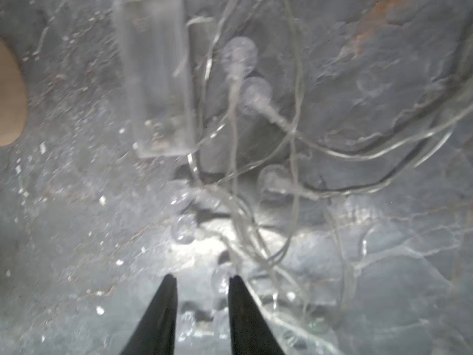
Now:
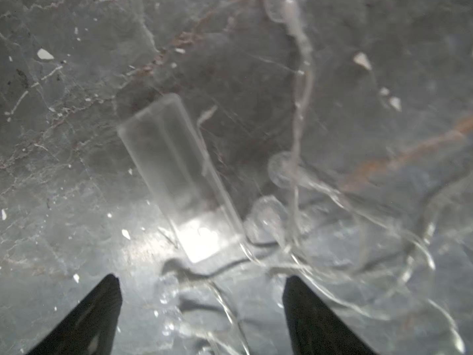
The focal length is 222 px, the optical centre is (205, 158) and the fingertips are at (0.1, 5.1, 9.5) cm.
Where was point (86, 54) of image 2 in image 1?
out of view
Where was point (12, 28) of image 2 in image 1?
out of view
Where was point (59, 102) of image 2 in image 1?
[70, 29]
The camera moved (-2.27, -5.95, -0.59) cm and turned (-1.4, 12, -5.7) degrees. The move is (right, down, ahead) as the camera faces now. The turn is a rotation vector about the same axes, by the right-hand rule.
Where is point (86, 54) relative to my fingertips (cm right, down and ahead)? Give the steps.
Match in image 1: out of view, so can't triangulate
Depth: about 11.7 cm
Right of the camera: about -6.3 cm
Down from the camera: about -5.1 cm
Offset = (right, down, depth) - fingertips = (-6.3, -5.1, 11.7) - (0.1, 5.1, 9.5) = (-6.4, -10.2, 2.2) cm
Between the fingers? no
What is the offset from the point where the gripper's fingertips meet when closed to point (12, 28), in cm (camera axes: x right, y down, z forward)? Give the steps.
Match in image 1: out of view, so can't triangulate
Depth: about 11.8 cm
Right of the camera: about -10.3 cm
Down from the camera: about -6.4 cm
Offset = (right, down, depth) - fingertips = (-10.3, -6.4, 11.8) - (0.1, 5.1, 9.5) = (-10.4, -11.5, 2.3) cm
Between the fingers? no
